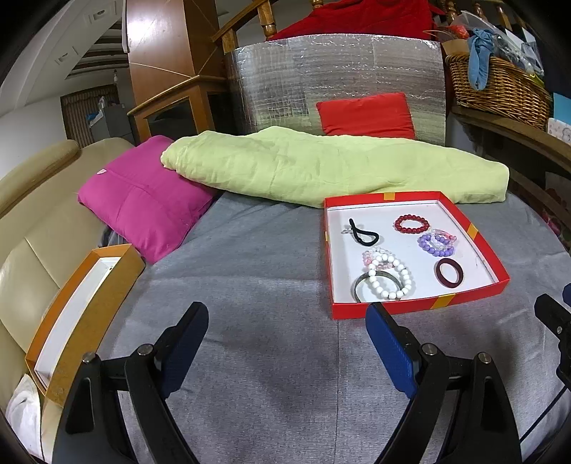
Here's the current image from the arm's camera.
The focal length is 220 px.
Is the camera more than 17in away from point (233,293)? Return JSON.
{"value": false}
If I'm looking through this camera, how far away is point (341,267)? [inches] Return JSON.
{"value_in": 11.9}
What's the distance to point (252,372) from the camera position? [inches] Return JSON.
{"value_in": 7.9}
Estimate depth: point (260,278). [inches] Return JSON.
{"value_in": 12.4}
How far would I have to move to get from point (252,372) to point (233,293) in a straight line? [inches] Return JSON.
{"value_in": 5.0}
Of point (153,291) and point (206,147), which one is farther from the camera? Return JSON.
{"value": "point (206,147)"}
What distance is point (255,253) from the camera at? [inches] Return JSON.
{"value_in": 14.4}
